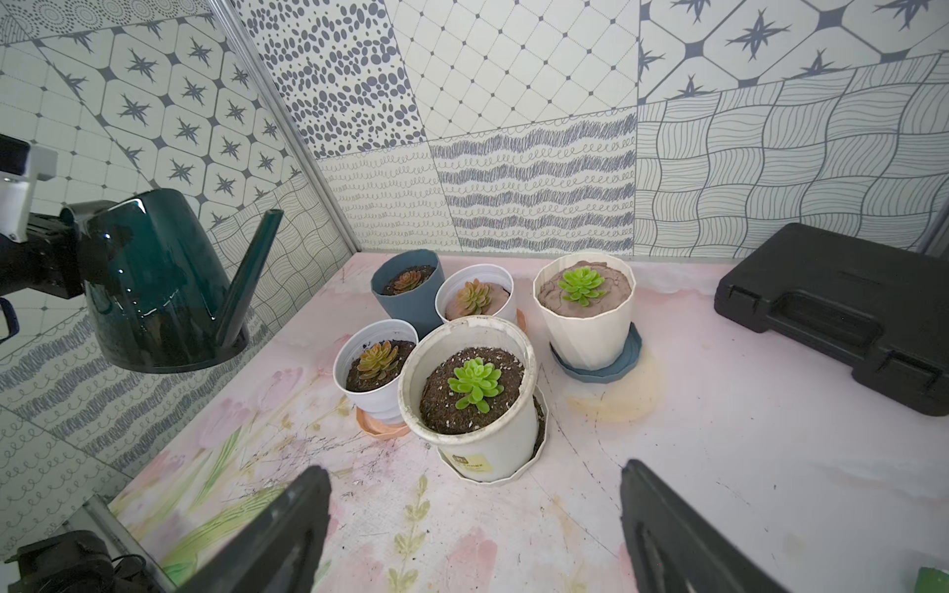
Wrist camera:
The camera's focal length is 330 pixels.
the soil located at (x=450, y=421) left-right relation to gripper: left
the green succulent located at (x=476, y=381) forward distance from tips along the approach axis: 9.5 inches
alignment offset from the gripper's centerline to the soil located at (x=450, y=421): 1.0 inches left, 8.3 inches down
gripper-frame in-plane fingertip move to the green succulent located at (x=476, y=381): 0.2 inches right, 7.0 inches down
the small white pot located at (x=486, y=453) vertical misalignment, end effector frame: 8.8 inches down
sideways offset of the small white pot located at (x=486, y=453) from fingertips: 0.6 inches right
